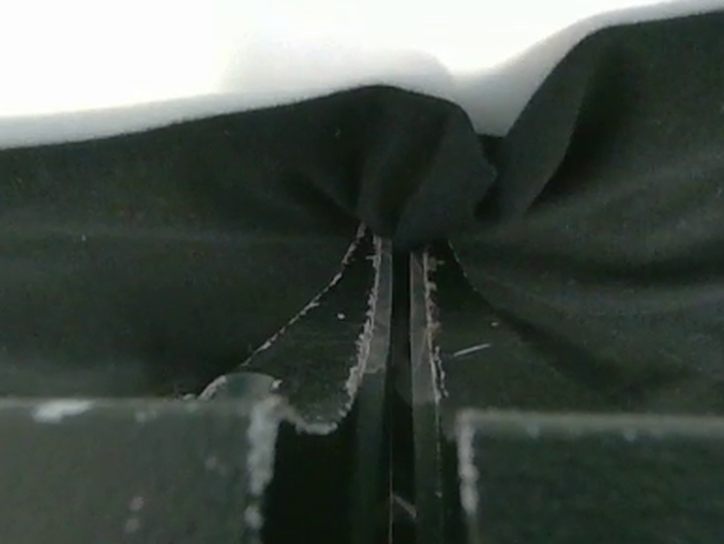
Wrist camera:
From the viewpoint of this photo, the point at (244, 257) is 16 cm away.
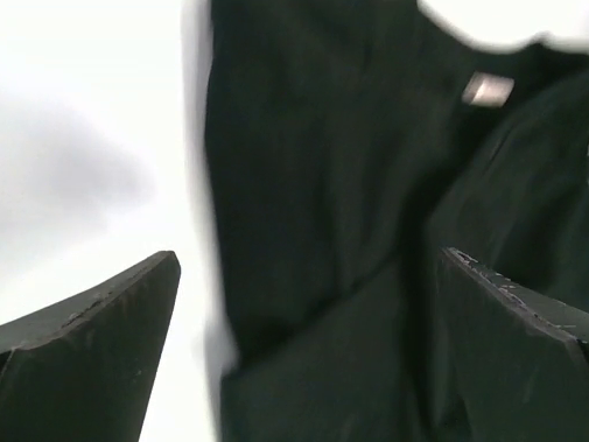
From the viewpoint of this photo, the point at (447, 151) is 23 cm away.
